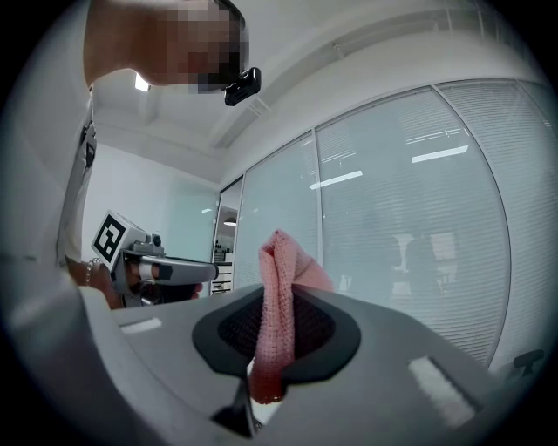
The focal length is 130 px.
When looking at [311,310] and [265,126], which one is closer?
[311,310]

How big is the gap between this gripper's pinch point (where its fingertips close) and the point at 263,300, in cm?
2.0

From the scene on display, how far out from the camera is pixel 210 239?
7.073ft

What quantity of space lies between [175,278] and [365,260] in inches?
30.81

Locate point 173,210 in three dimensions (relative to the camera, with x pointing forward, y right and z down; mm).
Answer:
(1776, -1706, -137)

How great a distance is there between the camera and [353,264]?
2.153ft

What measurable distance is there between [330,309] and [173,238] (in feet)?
7.859

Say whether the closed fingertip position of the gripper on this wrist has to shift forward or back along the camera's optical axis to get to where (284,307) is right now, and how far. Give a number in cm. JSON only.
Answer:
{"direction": "back", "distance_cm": 2.0}

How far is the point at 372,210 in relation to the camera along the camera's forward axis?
25.48 inches

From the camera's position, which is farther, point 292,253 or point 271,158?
point 271,158

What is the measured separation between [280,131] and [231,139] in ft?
5.157

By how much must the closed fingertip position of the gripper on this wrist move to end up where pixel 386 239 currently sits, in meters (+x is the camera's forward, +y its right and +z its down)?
(0.462, 0.562, 0.053)

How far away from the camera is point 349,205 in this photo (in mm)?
748

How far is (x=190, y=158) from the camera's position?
2051mm

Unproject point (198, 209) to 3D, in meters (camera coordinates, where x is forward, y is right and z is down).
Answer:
(2.067, -1.420, -0.164)

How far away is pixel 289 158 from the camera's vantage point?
4.016ft

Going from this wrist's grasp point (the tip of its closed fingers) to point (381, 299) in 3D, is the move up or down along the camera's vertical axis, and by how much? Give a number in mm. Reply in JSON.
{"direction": "down", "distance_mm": 359}

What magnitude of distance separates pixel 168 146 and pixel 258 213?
2213mm

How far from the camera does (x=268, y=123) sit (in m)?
1.679

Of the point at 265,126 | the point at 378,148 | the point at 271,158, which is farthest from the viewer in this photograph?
the point at 265,126

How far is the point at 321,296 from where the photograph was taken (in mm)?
76

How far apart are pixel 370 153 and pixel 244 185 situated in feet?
4.837

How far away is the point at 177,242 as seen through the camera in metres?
1.760

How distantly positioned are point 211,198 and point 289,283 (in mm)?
2556

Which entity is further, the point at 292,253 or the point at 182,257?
the point at 182,257

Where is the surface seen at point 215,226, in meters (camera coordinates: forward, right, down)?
(2.254, -1.172, 0.131)

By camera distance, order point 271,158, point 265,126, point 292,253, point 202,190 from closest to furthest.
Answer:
point 292,253 < point 271,158 < point 265,126 < point 202,190
